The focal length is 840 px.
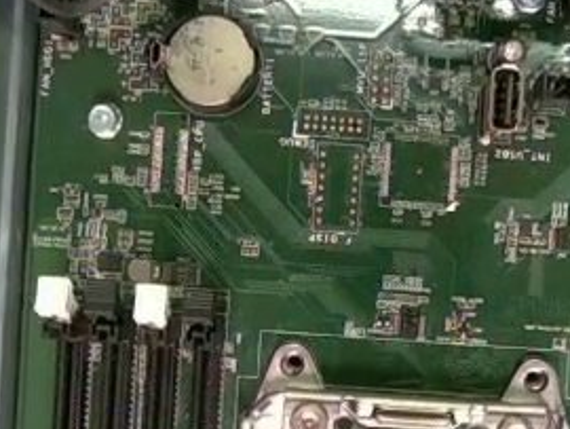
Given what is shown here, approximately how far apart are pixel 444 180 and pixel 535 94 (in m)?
0.028

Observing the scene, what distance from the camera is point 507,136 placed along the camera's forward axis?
0.189 meters

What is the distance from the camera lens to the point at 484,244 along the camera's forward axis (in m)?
0.189

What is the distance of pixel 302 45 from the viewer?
0.195m

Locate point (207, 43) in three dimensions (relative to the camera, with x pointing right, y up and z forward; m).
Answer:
(-0.016, 0.037, 0.191)

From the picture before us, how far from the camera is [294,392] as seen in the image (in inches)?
7.30

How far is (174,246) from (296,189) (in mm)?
31

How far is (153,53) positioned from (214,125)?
2.0cm

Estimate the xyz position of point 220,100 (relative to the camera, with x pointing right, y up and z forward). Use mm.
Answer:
(-14, 25, 190)

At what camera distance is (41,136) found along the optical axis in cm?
19.9

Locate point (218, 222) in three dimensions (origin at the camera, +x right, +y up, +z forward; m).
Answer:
(-0.015, -0.002, 0.194)

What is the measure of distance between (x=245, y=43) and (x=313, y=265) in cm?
5.1

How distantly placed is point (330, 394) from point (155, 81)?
0.266ft

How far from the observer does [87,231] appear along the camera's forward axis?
0.197m

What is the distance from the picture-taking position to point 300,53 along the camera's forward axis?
0.195m

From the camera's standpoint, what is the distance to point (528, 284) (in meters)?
0.187

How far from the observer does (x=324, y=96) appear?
194 mm

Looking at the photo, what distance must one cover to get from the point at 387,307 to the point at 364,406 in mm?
23
